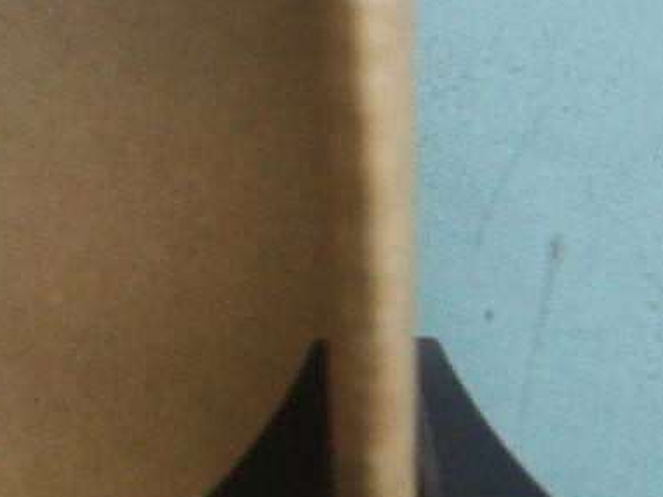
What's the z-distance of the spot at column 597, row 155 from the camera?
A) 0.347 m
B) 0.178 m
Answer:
A
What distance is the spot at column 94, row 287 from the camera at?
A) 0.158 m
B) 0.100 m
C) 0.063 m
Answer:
A
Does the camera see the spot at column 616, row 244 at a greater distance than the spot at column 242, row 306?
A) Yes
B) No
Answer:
A
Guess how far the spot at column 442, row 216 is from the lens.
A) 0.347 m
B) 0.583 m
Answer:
A
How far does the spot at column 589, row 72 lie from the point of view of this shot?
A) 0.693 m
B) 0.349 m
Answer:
B
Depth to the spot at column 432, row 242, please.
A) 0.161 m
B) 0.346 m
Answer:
B
